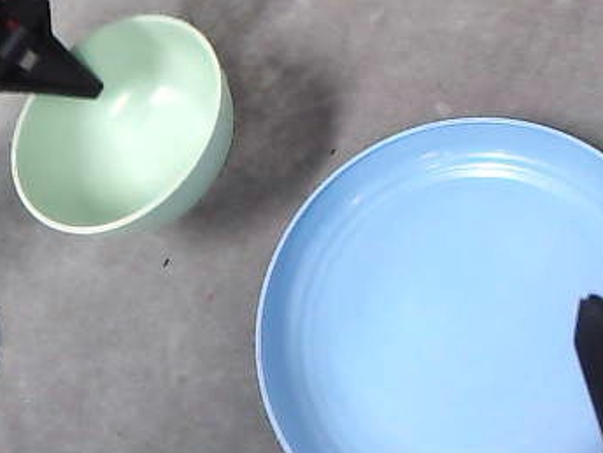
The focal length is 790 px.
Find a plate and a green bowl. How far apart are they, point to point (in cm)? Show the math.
Plate: pixel (425, 394), depth ≈ 36.4 cm
Green bowl: pixel (121, 160), depth ≈ 48.2 cm
Gap across the image ≈ 19.4 cm
Depth gap = 48.2 - 36.4 = 11.8 cm
Straight-line distance = sqrt(gap across the image^2 + depth gap^2) = sqrt(19.4^2 + 11.8^2) = 22.7 cm
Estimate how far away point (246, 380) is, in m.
0.41
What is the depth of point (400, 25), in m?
0.48
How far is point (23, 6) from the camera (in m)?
0.43
